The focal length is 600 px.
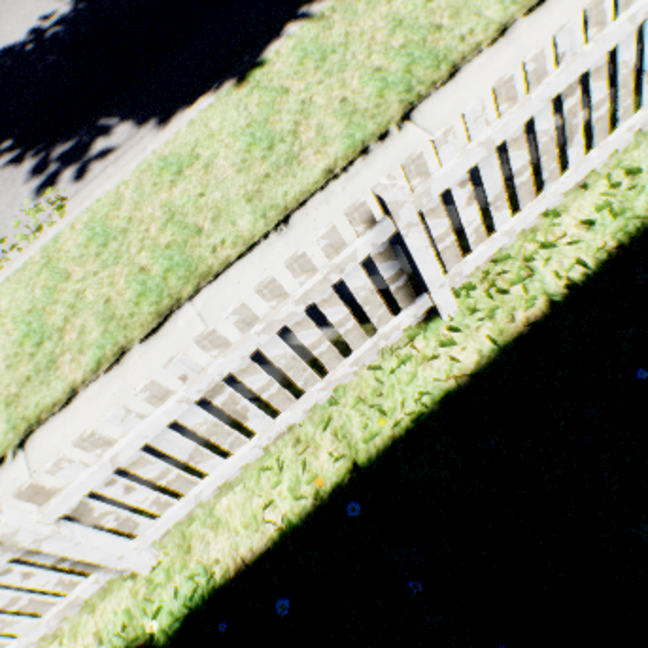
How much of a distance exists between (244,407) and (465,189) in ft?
5.70

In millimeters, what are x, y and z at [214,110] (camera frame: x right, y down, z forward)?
(-1099, -2120, 5805)

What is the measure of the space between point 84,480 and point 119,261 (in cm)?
269

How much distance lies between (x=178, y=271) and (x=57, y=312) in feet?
4.21

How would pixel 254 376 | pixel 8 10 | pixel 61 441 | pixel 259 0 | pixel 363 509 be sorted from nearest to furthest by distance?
pixel 254 376 < pixel 363 509 < pixel 61 441 < pixel 259 0 < pixel 8 10

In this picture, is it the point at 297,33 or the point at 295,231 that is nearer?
the point at 295,231

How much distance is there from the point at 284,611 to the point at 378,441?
3.57 ft

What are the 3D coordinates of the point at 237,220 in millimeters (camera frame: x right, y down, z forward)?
(-740, -875, 4964)

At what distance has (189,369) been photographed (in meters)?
3.03

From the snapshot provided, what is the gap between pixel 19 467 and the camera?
463 cm

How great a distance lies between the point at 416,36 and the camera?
516 cm

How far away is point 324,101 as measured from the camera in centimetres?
524

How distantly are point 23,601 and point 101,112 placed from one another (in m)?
5.38

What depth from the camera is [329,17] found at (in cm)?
578

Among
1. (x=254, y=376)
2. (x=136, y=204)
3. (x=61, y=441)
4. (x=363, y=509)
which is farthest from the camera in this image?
(x=136, y=204)

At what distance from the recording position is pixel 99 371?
15.6ft

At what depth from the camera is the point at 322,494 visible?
3.74 m

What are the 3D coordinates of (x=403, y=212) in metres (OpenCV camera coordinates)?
(0.38, -0.56, 3.02)

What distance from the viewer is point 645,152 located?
397cm

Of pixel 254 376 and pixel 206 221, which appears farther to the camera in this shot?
pixel 206 221

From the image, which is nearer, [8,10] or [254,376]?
[254,376]

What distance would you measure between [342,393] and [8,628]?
2.46 metres

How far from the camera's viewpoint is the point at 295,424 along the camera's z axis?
13.0ft
